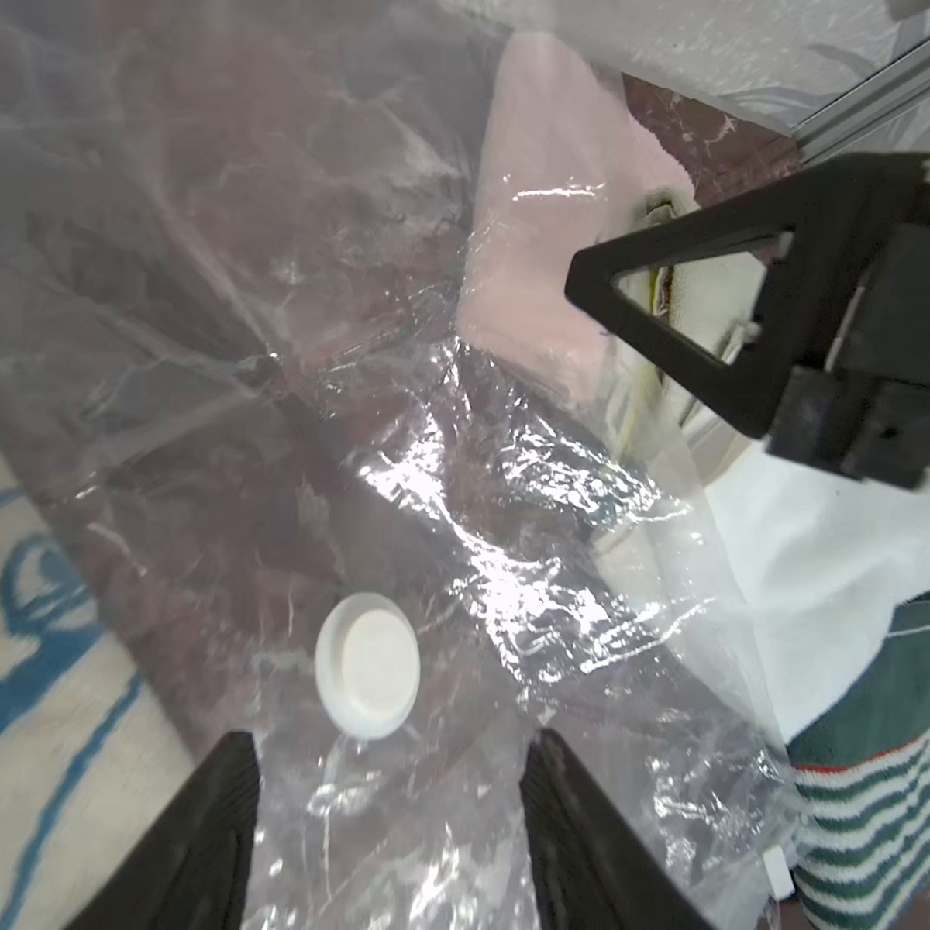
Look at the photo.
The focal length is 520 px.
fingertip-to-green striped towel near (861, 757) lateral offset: right 29.2 centimeters
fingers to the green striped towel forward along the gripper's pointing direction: 14.6 centimeters
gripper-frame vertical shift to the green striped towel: down 21.0 centimeters
